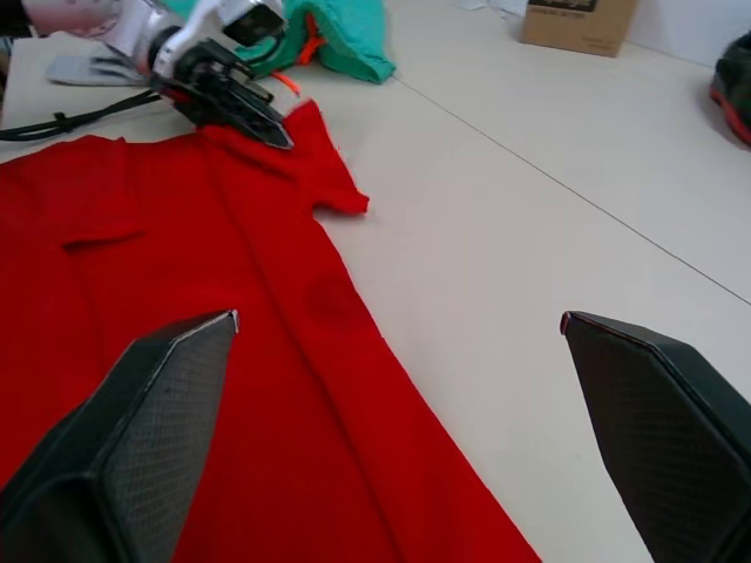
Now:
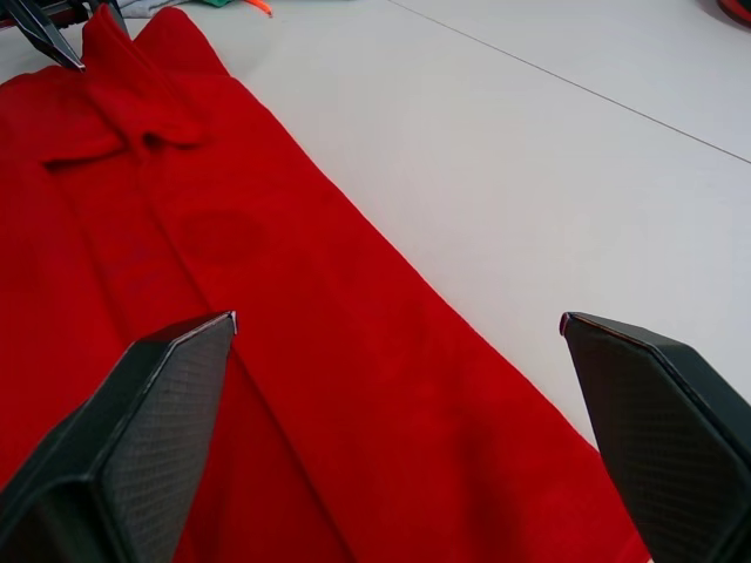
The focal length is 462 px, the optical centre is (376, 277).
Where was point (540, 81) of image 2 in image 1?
[550, 193]
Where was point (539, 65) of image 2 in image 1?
[551, 174]
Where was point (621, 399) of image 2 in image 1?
on the gripper
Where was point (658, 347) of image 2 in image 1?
on the gripper
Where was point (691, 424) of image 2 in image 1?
on the gripper
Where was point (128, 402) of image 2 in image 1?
on the gripper
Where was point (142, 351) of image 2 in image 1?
on the gripper
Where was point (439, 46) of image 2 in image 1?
[456, 144]
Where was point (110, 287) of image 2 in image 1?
hidden
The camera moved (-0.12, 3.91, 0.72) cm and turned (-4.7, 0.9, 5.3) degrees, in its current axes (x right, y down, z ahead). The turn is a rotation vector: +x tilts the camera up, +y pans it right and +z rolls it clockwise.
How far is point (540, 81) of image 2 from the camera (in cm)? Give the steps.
Same point in image 1: (550, 193)
Lens distortion: small
With the camera's turn undone = (550, 193) rotated by (4.7, -0.9, -5.3) degrees = (535, 138)
Parallax in y = 138 - 81 = 57 px
Pixels from centre = 138 - 277 = -139 px
Depth = (focal length * move down - pixels from centre * move ahead) / parallax = (462 * 3.91 - (-139) * 0.72) / 57 = (1806.42 - (-100.08)) / 57 = 1906.5 / 57 = 33.4 cm
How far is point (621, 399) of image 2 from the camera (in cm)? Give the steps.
Same point in image 1: it moves with the camera, so can't triangulate
Estimated depth ≈ 7.8 cm
